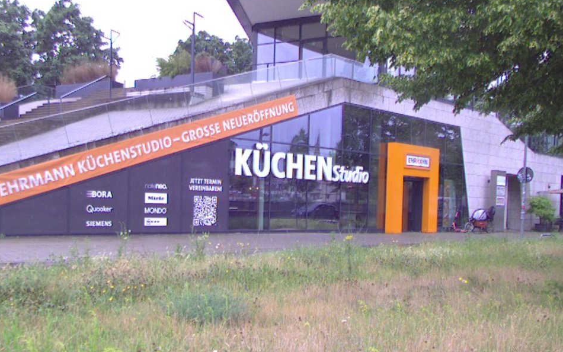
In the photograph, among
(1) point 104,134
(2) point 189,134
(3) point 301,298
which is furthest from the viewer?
(2) point 189,134

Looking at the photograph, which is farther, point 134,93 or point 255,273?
point 134,93

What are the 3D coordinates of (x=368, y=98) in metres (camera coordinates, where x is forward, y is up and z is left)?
(26.44, 3.25, -3.72)

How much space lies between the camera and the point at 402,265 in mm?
11123

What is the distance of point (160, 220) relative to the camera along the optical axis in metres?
19.1

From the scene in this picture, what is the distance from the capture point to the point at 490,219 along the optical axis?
32579 millimetres

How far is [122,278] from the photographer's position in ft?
24.4

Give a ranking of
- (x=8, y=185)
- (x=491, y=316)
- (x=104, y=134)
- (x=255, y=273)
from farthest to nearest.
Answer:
(x=104, y=134) > (x=8, y=185) > (x=255, y=273) > (x=491, y=316)

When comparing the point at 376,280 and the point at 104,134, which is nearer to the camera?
the point at 376,280

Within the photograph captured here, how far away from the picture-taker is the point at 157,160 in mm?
19058

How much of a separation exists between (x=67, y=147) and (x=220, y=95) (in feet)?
20.7

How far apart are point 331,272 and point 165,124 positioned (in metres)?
11.1

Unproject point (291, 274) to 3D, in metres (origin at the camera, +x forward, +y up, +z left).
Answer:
(9.25, -1.50, -0.15)

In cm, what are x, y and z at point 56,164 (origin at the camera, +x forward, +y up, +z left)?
(1669, 34, 659)

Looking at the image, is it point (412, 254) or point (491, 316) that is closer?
point (491, 316)

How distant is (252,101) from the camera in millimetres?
21832

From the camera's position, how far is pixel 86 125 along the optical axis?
2072 centimetres

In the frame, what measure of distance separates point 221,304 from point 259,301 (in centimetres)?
108

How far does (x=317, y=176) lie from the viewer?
24.0 metres

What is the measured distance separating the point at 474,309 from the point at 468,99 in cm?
337

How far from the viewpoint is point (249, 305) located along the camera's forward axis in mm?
6507

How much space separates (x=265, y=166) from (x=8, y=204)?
31.1 feet

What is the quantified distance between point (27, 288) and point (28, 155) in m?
11.0
